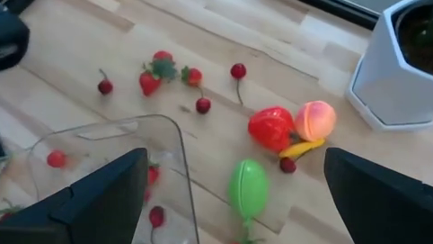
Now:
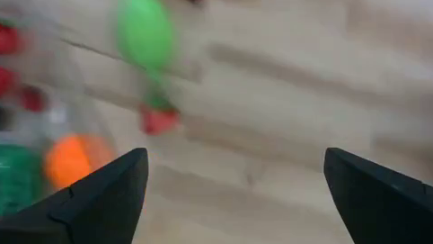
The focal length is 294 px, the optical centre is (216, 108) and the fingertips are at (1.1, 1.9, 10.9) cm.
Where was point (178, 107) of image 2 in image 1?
out of view
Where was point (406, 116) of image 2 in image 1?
out of view
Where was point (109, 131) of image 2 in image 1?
out of view
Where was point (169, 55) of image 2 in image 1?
[261, 209]
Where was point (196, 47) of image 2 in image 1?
[281, 205]
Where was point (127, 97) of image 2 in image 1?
[223, 233]
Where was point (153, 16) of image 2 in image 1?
[257, 178]
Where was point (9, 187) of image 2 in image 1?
out of view
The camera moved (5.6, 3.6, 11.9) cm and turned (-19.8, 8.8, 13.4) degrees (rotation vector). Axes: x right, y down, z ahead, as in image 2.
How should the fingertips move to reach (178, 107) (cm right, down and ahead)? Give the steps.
In image 1: out of view, so can't triangulate
Depth by eye ≈ 29.0 cm
Right of the camera = (x - centre x) × depth / focal length = (178 - 216) × 29.0 / 294 = -3.7 cm
Down from the camera = (y - centre y) × depth / focal length = (107 - 108) × 29.0 / 294 = -0.1 cm
From the fingertips = (right, down, depth) - fingertips = (-3.7, -0.1, 29.0) - (1.1, 1.9, 10.9) = (-4.8, -2.0, 18.1) cm
Would closing now pinch that exact spot? no
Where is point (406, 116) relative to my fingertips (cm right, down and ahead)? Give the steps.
In image 1: out of view, so can't triangulate
Depth by eye ≈ 30.2 cm
Right of the camera ≈ 19.7 cm
Down from the camera ≈ 0.8 cm
From the fingertips = (right, down, depth) - fingertips = (19.7, 0.8, 30.2) - (1.1, 1.9, 10.9) = (18.6, -1.1, 19.3) cm
Would closing now pinch that exact spot? no
